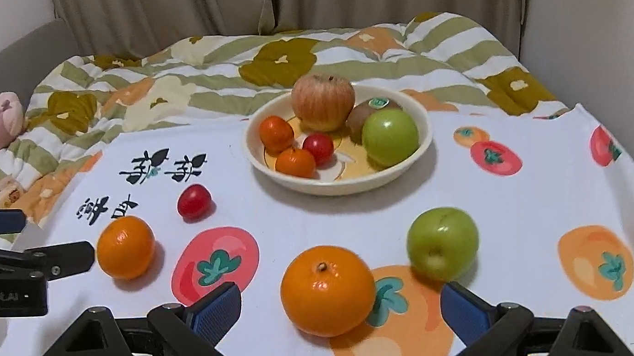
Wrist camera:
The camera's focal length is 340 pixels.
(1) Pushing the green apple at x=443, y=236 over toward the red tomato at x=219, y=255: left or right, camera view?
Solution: left
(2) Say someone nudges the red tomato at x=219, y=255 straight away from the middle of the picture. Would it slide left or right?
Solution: left
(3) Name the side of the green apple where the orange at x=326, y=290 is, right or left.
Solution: left
